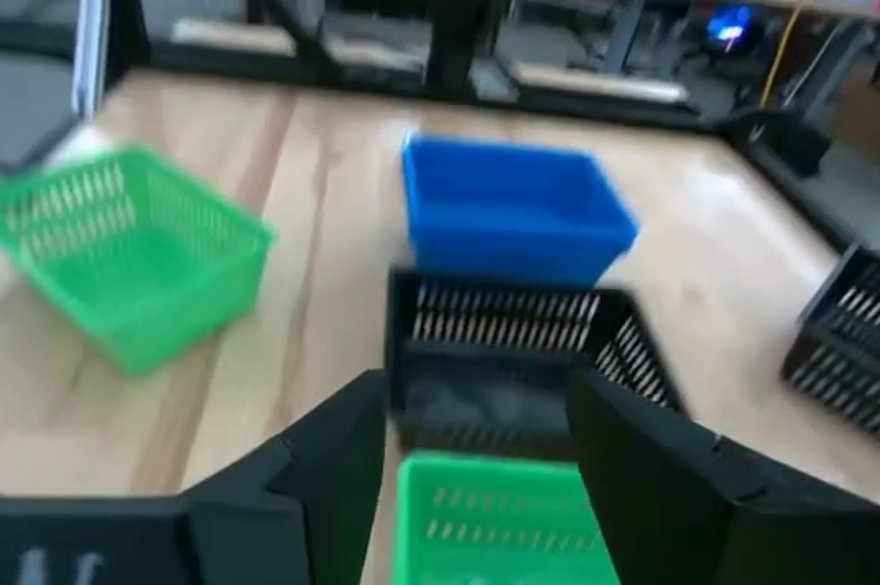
jaw tip to the black basket at (490,339) distance (meters): 0.235
remaining stroke from fingertips to the blue basket at (548,212) (meters): 0.349
L/R of the green basket at (138,252) w.r.t. gripper: left
